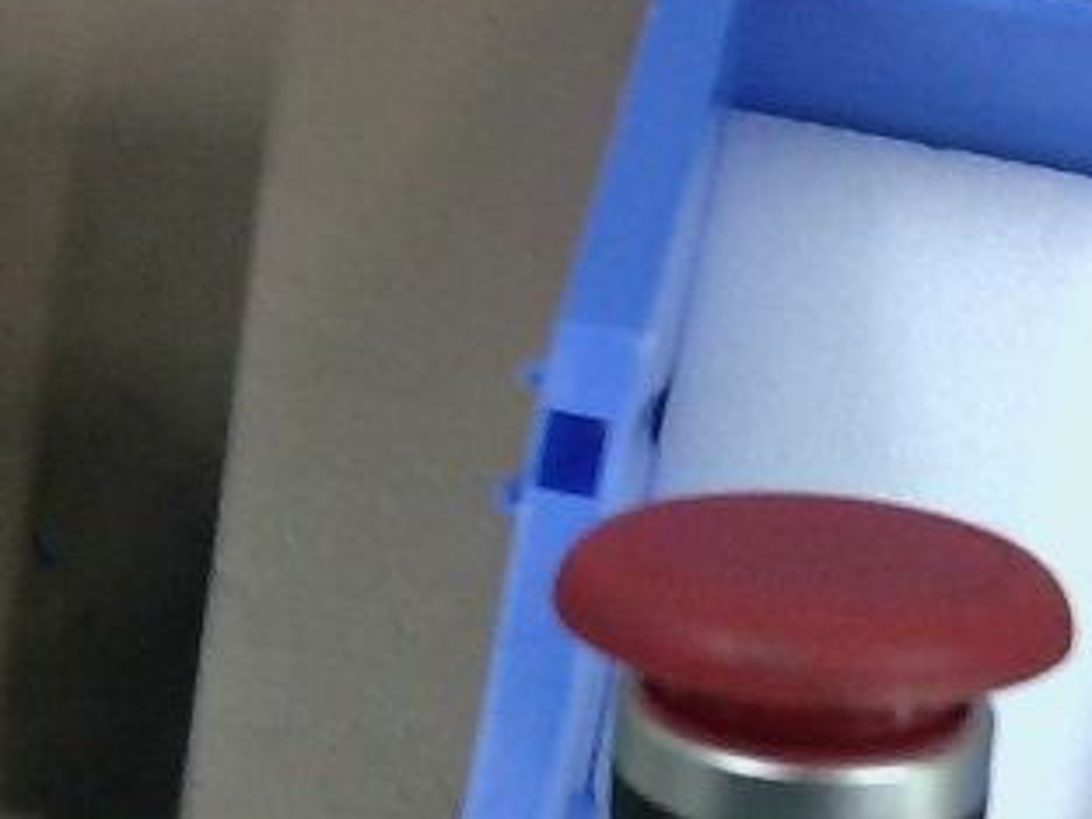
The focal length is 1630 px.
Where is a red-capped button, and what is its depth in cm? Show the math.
Pixel: (799, 624)
Edge pixels: (572, 626), (1069, 626)
Size in pixels = 1069 − 572 = 497 px
True size ≈ 4.0 cm
Depth = focal length × true size / size in pixels = 1630 × 4.0 / 497 = 13.1 cm
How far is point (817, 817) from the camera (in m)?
0.12
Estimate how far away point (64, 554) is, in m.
0.35
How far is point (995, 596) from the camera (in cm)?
13.1
